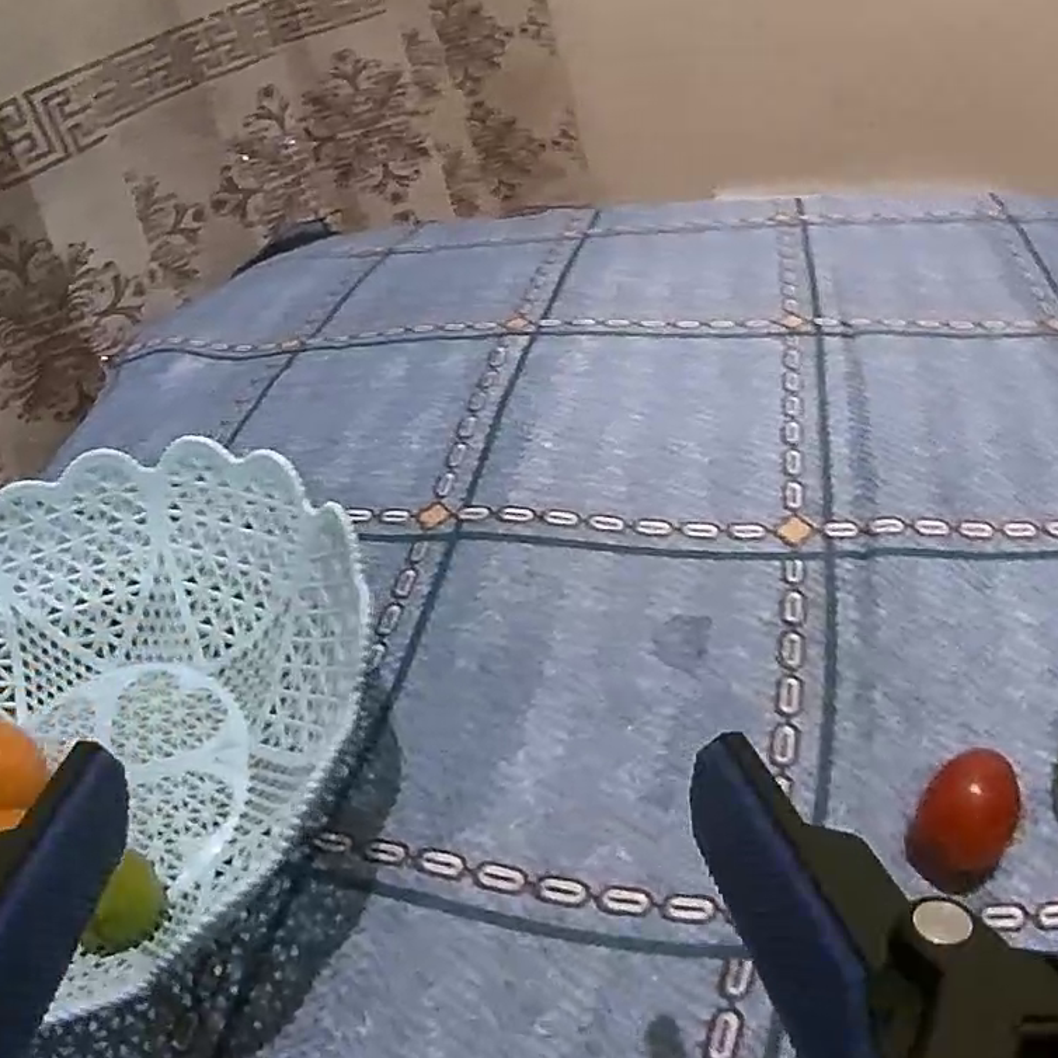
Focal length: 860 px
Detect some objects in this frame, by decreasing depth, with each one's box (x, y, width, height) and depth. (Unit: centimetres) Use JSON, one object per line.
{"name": "green fruit", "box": [80, 850, 87, 104], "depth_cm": 20.2}
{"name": "red tomato", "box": [908, 748, 114, 140], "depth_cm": 15.6}

